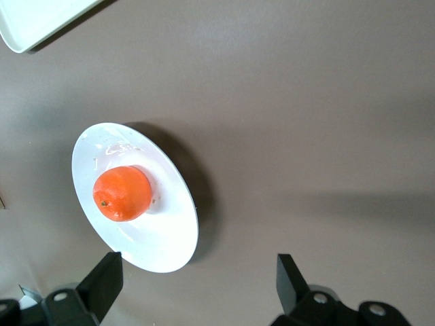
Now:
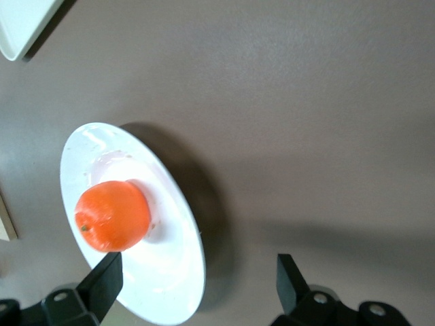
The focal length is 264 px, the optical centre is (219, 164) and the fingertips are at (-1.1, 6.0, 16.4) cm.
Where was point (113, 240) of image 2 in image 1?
[126, 212]
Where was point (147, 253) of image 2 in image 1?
[147, 221]
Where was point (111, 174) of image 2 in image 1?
[118, 160]
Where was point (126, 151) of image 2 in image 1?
[134, 145]
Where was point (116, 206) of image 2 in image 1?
[129, 187]
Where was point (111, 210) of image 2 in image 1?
[125, 190]
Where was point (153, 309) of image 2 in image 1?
[152, 262]
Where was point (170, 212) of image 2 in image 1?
[169, 191]
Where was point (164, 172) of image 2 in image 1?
[167, 162]
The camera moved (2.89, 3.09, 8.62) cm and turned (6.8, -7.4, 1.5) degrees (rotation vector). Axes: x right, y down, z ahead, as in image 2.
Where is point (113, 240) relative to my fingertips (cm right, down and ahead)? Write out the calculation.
Same point in image 1: (126, 212)
Lens distortion: small
Corrected for the turn = (126, 212) rotated by (-6.8, 7.4, -1.5) degrees = (162, 245)
Parallax in x = 162 - 113 = 49 px
Pixels from centre = 162 - 219 = -57 px
Depth = (focal length * move right - pixels from centre * move ahead) / parallax = (264 * 2.89 - (-57) * 8.62) / 49 = (762.96 - (-491.34)) / 49 = 1254.3 / 49 = 25.6 cm
Right of the camera ~ -10.3 cm
Down from the camera ~ 7.5 cm
Offset = (right, down, depth) - fingertips = (-10.3, 7.5, 25.6) - (-1.1, 6.0, 16.4) = (-9.2, 1.5, 9.2) cm
Between the fingers? no
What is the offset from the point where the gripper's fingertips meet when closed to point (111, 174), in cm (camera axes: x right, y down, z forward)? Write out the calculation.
Same point in image 1: (118, 160)
Lens distortion: small
Corrected for the turn = (118, 160) rotated by (-6.8, 7.4, -1.5) degrees = (155, 193)
Parallax in x = 155 - 111 = 44 px
Pixels from centre = 155 - 219 = -64 px
Depth = (focal length * move right - pixels from centre * move ahead) / parallax = (264 * 2.89 - (-64) * 8.62) / 44 = (762.96 - (-551.68)) / 44 = 1314.64 / 44 = 29.9 cm
Right of the camera = (x - centre x) * depth / focal length = (111 - 219) * 29.9 / 264 = -12.2 cm
Down from the camera = (y - centre y) * depth / focal length = (174 - 164) * 29.9 / 264 = 1.1 cm
Offset = (right, down, depth) - fingertips = (-12.2, 1.1, 29.9) - (-1.1, 6.0, 16.4) = (-11.1, -4.9, 13.5) cm
Between the fingers? no
